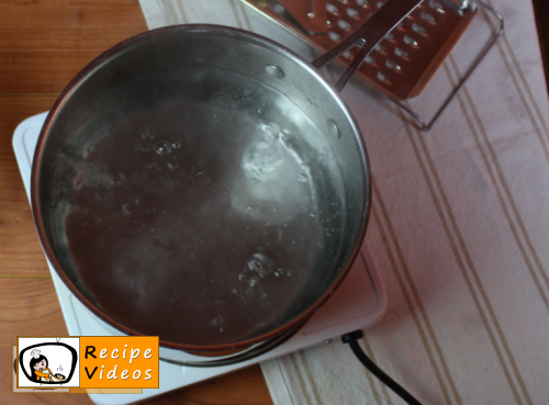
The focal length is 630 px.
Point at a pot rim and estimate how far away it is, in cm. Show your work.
Pixel: (100, 64)
Opposite edges: (57, 100), (347, 271)
Span in pixels = √((347 - 57)² + (271 - 100)²) = 337 px
Actual span ≈ 19.6 cm
Depth = focal length × actual span / span in pixels = 630 × 19.6 / 337 = 36.6 cm
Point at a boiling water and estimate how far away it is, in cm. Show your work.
Pixel: (205, 212)
Opposite edges: (76, 267), (333, 159)
Span in pixels = √((333 - 76)² + (267 - 159)²) = 279 px
Actual span ≈ 18.4 cm
Depth = focal length × actual span / span in pixels = 630 × 18.4 / 279 = 41.5 cm
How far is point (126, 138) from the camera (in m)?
0.425
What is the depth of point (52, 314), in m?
0.428
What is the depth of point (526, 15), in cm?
49.8
